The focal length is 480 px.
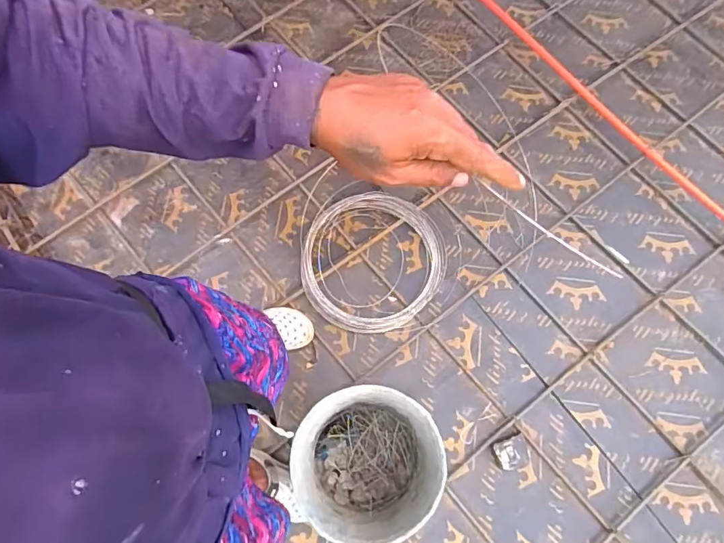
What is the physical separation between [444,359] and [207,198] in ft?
2.90

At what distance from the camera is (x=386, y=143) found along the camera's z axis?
0.34m

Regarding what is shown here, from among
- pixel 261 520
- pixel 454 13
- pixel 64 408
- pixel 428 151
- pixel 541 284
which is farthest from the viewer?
pixel 454 13

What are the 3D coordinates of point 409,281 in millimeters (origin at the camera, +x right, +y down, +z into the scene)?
(141, 29, 1433)

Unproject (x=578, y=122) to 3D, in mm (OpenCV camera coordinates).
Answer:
(710, -491, 1586)

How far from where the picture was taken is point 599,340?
136.5cm

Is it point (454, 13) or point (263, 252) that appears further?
point (454, 13)

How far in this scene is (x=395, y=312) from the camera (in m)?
1.39

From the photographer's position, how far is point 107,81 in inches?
12.51

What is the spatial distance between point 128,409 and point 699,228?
1.65m

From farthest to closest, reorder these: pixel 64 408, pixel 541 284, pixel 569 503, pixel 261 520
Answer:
pixel 541 284 > pixel 569 503 > pixel 261 520 > pixel 64 408

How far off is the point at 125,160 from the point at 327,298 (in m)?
0.81

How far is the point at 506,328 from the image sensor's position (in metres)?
1.39

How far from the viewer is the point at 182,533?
1.136 feet

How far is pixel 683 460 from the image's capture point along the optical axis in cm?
125.3

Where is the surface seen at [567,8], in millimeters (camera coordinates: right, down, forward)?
(730, -936, 1717)

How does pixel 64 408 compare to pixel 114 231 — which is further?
pixel 114 231

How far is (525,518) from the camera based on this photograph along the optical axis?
4.041 feet

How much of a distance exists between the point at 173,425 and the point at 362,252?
3.829ft

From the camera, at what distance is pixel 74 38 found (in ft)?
1.01

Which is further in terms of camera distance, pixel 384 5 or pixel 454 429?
pixel 384 5

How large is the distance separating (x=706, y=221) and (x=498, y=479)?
99.0 cm

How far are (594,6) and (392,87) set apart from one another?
5.880 feet
